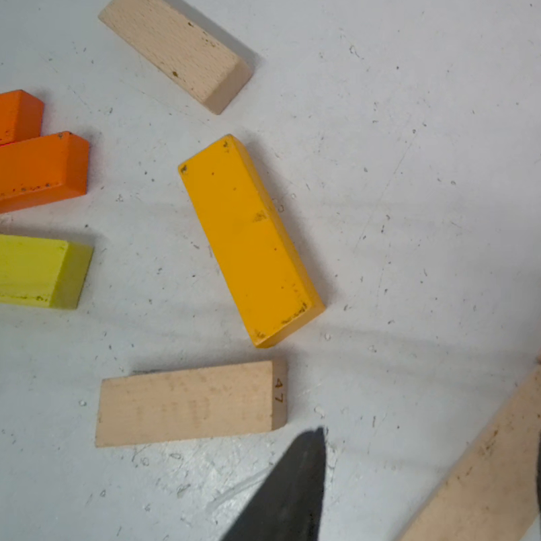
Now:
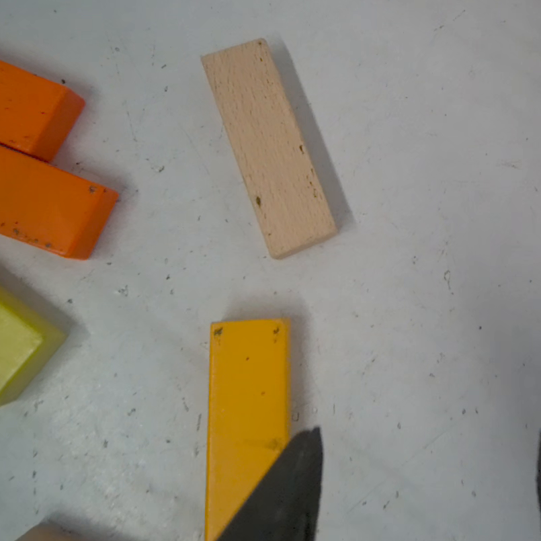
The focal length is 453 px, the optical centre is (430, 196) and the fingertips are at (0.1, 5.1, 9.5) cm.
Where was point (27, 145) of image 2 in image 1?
[9, 136]
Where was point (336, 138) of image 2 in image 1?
[223, 15]
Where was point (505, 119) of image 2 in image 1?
out of view
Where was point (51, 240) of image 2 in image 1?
[47, 181]
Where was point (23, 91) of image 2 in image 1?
out of view
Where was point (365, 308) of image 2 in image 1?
[299, 108]
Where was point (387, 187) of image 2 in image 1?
[276, 21]
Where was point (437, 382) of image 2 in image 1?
[382, 123]
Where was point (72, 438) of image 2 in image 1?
[126, 310]
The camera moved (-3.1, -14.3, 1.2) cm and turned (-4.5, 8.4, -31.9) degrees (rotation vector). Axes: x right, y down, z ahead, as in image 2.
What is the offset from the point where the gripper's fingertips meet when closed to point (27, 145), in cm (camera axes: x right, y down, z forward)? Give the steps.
Match in image 1: (9, 136)
Lens distortion: small
With the camera's turn undone = (9, 136) rotated by (4.5, -8.4, 31.9) degrees = (-19, -190)
Parallax in y = -190 − 145 = -335 px
Pixels from centre = -190 − 196 = -386 px
Depth = (focal length × move down − pixels from centre × move ahead) ÷ parallax = (453 × (-14.3) − (-386) × 1.2) ÷ (-335) = (-6477.9 − (-463.2)) ÷ (-335) = -6014.7 ÷ (-335) = 18.0 cm
Right of the camera = (x − centre x) × depth ÷ focal length = (27 − 430) × 18.0 ÷ 453 = -16.0 cm
Down from the camera = (y − centre y) × depth ÷ focal length = (145 − 196) × 18.0 ÷ 453 = -2.0 cm
Offset = (right, down, depth) − fingertips = (-16.0, -2.0, 18.0) − (0.1, 5.1, 9.5) = (-16.1, -7.1, 8.5) cm
If I closed now, would that point be between the fingertips? no
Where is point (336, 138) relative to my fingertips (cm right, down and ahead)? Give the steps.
Match in image 1: (223, 15)
Lens distortion: small
With the camera's turn undone = (223, 15) rotated by (4.5, -8.4, 31.9) degrees = (285, -151)
Parallax in y = -151 − 138 = -289 px
Pixels from centre = -151 − 196 = -347 px
Depth = (focal length × move down − pixels from centre × move ahead) ÷ parallax = (453 × (-14.3) − (-347) × 1.2) ÷ (-289) = (-6477.9 − (-416.4)) ÷ (-289) = -6061.5 ÷ (-289) = 21.0 cm
Right of the camera ≈ -4.3 cm
Down from the camera ≈ -2.5 cm
Offset = (right, down, depth) − fingertips = (-4.3, -2.5, 21.0) − (0.1, 5.1, 9.5) = (-4.4, -7.6, 11.5) cm
If I closed now, would that point be between the fingertips? no
